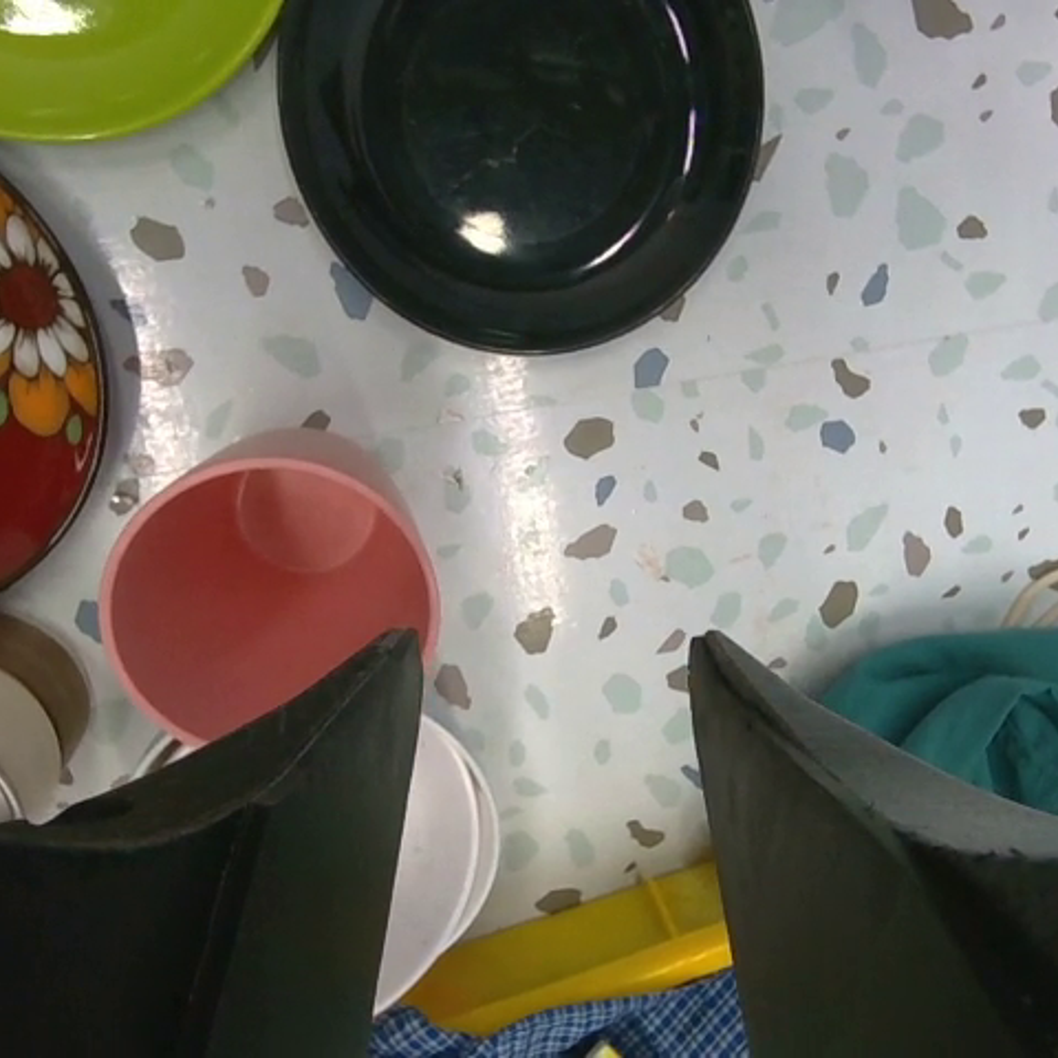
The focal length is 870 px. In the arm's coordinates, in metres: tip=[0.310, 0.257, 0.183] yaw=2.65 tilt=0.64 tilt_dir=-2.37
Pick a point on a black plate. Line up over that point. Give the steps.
Black plate: pixel (525, 166)
Where the gripper would land: (449, 464)
Error right in the image ≈ 0.027 m
Error up in the image ≈ 0.100 m
Image right, in the arm's axes = (cos(yaw), sin(yaw)) = (cos(2.65), sin(2.65)) = (-0.882, 0.472)
Image up, in the arm's axes = (-sin(yaw), cos(yaw)) = (-0.472, -0.882)
Move = error right × image right + error up × image up = 0.027 × (-0.882, 0.472) + 0.100 × (-0.472, -0.882) = (-0.071, -0.075) m
Goal = tip + move = (0.310, 0.257) + (-0.071, -0.075) = (0.239, 0.182) m
Distance to move = √((-0.071)² + (-0.075)²) = 0.103 m
Already lined up (within 0.02 m)? 0.103 ≥ 0.02, so no
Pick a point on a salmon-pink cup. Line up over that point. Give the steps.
Salmon-pink cup: pixel (281, 556)
Where the gripper would land: (449, 464)
Error right in the image ≈ -0.060 m
Error up in the image ≈ -0.030 m
Image right, in the arm's axes = (cos(yaw), sin(yaw)) = (cos(2.65), sin(2.65)) = (-0.882, 0.472)
Image up, in the arm's axes = (-sin(yaw), cos(yaw)) = (-0.472, -0.882)
Move = error right × image right + error up × image up = -0.060 × (-0.882, 0.472) + (-0.030) × (-0.472, -0.882) = (0.067, -0.002) m
Goal = tip + move = (0.310, 0.257) + (0.067, -0.002) = (0.377, 0.255) m
Distance to move = √(0.067² + (-0.002)²) = 0.067 m
Already lined up (within 0.02 m)? 0.067 ≥ 0.02, so no
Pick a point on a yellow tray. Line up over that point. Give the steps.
Yellow tray: pixel (646, 937)
Where the gripper would land: (449, 464)
Error right in the image ≈ 0.068 m
Error up in the image ≈ -0.185 m
Image right, in the arm's axes = (cos(yaw), sin(yaw)) = (cos(2.65), sin(2.65)) = (-0.882, 0.472)
Image up, in the arm's axes = (-sin(yaw), cos(yaw)) = (-0.472, -0.882)
Move = error right × image right + error up × image up = 0.068 × (-0.882, 0.472) + (-0.185) × (-0.472, -0.882) = (0.027, 0.195) m
Goal = tip + move = (0.310, 0.257) + (0.027, 0.195) = (0.337, 0.452) m
Distance to move = √(0.027² + 0.195²) = 0.197 m
Already lined up (within 0.02 m)? 0.197 ≥ 0.02, so no
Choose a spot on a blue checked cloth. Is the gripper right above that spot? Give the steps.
Blue checked cloth: pixel (697, 1019)
Where the gripper would land: (449, 464)
Error right in the image ≈ 0.082 m
Error up in the image ≈ -0.208 m
Image right, in the arm's axes = (cos(yaw), sin(yaw)) = (cos(2.65), sin(2.65)) = (-0.882, 0.472)
Image up, in the arm's axes = (-sin(yaw), cos(yaw)) = (-0.472, -0.882)
Move = error right × image right + error up × image up = 0.082 × (-0.882, 0.472) + (-0.208) × (-0.472, -0.882) = (0.026, 0.222) m
Goal = tip + move = (0.310, 0.257) + (0.026, 0.222) = (0.336, 0.479) m
Distance to move = √(0.026² + 0.222²) = 0.224 m
Lined up (within 0.02 m)? 0.224 ≥ 0.02, so no
